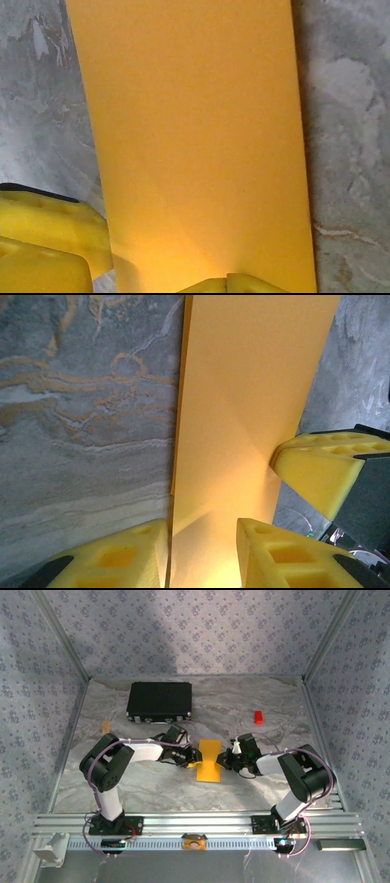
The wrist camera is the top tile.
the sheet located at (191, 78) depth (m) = 0.09
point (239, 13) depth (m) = 0.07
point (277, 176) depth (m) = 0.07
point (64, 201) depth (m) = 0.18
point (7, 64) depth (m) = 0.26
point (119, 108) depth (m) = 0.12
